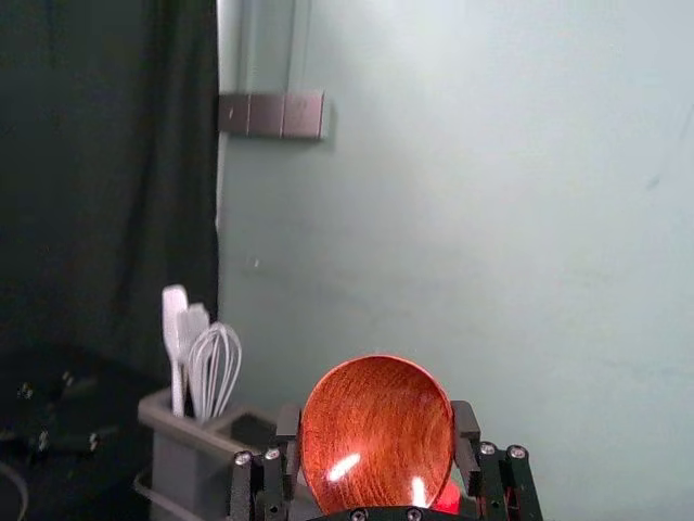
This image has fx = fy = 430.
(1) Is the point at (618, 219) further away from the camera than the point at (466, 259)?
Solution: no
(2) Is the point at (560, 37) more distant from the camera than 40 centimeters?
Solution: yes
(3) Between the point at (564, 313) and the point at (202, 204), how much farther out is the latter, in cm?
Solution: 23.7 centimeters
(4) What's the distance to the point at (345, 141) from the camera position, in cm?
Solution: 88.0 centimeters
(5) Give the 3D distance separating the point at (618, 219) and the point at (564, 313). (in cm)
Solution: 18.0 centimeters
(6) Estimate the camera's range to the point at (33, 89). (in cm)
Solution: 72.5 centimeters
